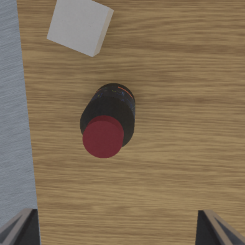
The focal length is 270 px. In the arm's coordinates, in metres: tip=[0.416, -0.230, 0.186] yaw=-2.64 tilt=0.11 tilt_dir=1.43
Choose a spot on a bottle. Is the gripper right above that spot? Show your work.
Bottle: at (108, 120)
Spot straight below the gripper: (129, 119)
Offset right in the picture ≈ -0.014 m
Offset up in the picture ≈ 0.006 m
Picture right, in the arm's axes = (cos(yaw), sin(yaw)) = (cos(-2.64), sin(-2.64)) = (-0.877, -0.481)
Picture up, in the arm's axes = (-sin(yaw), cos(yaw)) = (0.481, -0.877)
Move = offset right × picture right + offset up × picture up = -0.014 × (-0.877, -0.481) + 0.006 × (0.481, -0.877) = (0.015, 0.001) m
Goal = tip + move = (0.416, -0.230) + (0.015, 0.001) = (0.431, -0.229) m
Distance to move = √(0.015² + 0.001²) = 0.015 m
Lined up (within 0.02 m)? 0.015 < 0.02, so yes
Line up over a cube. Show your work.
Cube: at (79, 23)
Spot straight below the gripper: (129, 119)
Offset right in the picture ≈ -0.044 m
Offset up in the picture ≈ 0.073 m
Picture right, in the arm's axes = (cos(yaw), sin(yaw)) = (cos(-2.64), sin(-2.64)) = (-0.877, -0.481)
Picture up, in the arm's axes = (-sin(yaw), cos(yaw)) = (0.481, -0.877)
Move = offset right × picture right + offset up × picture up = -0.044 × (-0.877, -0.481) + 0.073 × (0.481, -0.877) = (0.074, -0.043) m
Goal = tip + move = (0.416, -0.230) + (0.074, -0.043) = (0.490, -0.273) m
Distance to move = √(0.074² + (-0.043)²) = 0.086 m
Lined up before the move (within 0.02 m)? 0.086 ≥ 0.02, so no
